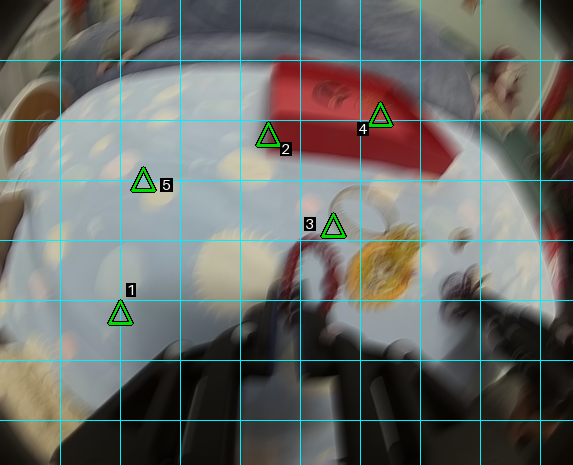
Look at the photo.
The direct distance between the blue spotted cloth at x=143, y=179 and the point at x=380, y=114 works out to 0.378 metres.
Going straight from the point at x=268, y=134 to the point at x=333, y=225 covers 0.137 metres.
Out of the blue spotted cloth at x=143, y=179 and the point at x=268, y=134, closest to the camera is the blue spotted cloth at x=143, y=179.
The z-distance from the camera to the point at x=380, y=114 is 0.329 metres.
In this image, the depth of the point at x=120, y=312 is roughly 0.119 metres.
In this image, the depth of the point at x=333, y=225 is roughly 0.185 metres.
